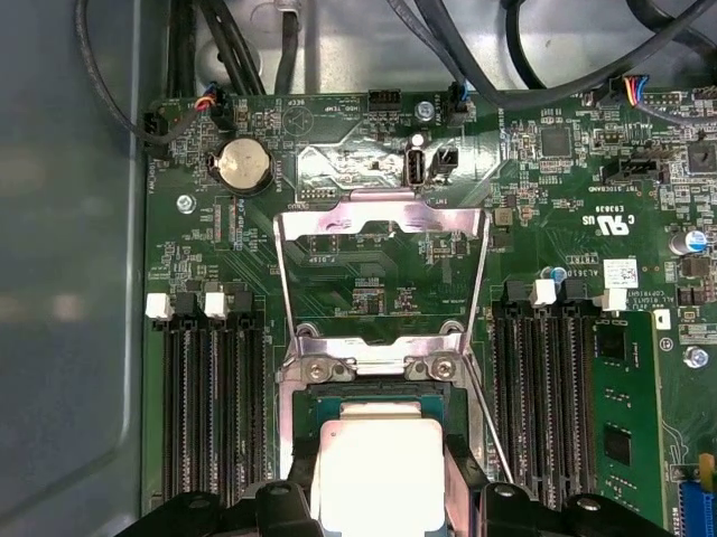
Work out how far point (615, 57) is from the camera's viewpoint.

19.2 cm

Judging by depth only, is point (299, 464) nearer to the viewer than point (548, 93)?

yes

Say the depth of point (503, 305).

16.6 cm

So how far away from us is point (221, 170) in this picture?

17.0 cm

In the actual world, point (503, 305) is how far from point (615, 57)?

12.5 cm

